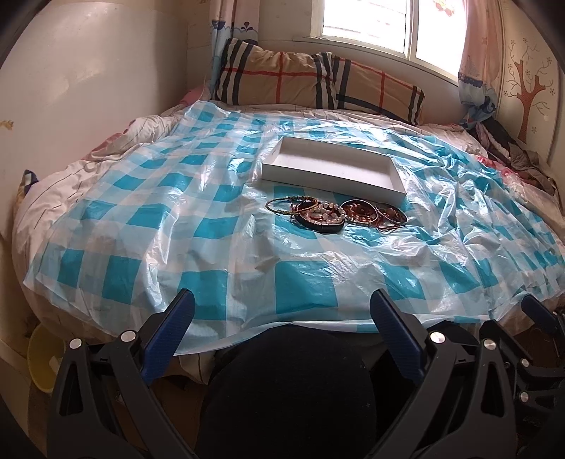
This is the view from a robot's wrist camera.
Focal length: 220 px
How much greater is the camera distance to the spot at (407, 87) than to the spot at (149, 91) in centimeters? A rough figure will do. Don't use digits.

fifteen centimetres

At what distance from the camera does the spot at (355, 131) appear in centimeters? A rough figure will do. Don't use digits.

seventy-eight centimetres

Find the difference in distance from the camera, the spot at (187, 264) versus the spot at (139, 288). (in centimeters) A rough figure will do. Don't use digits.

four centimetres

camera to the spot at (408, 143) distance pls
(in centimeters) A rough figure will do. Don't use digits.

seventy-one centimetres

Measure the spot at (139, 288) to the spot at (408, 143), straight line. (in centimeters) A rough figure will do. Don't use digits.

ninety-four centimetres

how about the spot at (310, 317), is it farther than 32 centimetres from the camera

no

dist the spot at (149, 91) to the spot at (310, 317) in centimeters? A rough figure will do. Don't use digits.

one hundred sixteen centimetres

